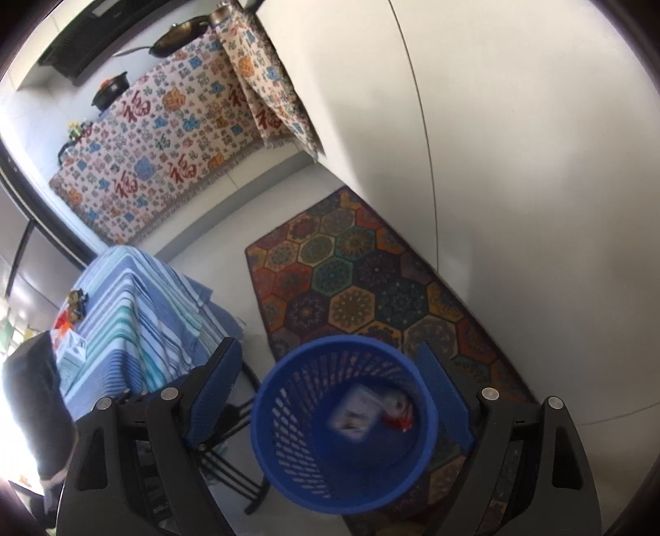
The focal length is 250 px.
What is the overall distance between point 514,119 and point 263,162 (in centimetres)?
106.1

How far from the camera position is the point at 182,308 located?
43.6cm

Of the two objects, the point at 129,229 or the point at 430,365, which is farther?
the point at 129,229

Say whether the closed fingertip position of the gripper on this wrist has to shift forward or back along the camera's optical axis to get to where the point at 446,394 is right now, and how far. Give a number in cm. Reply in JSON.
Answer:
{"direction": "back", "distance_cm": 5.0}

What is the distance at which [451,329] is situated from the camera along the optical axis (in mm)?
538

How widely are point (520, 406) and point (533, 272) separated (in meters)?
0.25

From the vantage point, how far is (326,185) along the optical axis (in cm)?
102.2

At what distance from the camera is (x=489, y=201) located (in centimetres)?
24.7

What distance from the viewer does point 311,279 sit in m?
0.76

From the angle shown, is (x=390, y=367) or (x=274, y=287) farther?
(x=274, y=287)

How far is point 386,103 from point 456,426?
15.19 inches

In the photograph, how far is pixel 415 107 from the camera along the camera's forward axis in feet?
0.84

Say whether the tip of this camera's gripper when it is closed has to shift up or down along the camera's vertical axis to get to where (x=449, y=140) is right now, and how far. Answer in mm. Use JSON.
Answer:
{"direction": "up", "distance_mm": 195}

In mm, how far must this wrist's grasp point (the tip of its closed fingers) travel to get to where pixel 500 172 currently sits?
239

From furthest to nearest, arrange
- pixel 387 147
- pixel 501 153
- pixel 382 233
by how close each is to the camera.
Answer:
pixel 382 233 > pixel 387 147 > pixel 501 153

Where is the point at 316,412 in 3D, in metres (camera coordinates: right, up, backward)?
(-0.021, -0.277, -0.456)

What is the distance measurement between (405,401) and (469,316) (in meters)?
0.26

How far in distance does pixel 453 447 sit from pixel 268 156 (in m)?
1.21

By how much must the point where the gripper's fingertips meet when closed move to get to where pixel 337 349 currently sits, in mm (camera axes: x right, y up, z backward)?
(15, -75, -240)

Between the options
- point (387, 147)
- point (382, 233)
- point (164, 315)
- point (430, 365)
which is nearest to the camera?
point (430, 365)

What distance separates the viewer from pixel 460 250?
379mm

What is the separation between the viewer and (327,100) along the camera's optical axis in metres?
0.48

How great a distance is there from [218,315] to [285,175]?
78.5 cm

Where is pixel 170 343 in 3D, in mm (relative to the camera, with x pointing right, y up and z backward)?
(-246, -109, -336)

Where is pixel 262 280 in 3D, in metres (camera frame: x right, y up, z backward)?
(-0.213, -0.019, -0.829)

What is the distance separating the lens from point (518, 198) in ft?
0.65

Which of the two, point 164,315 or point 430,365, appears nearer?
point 430,365
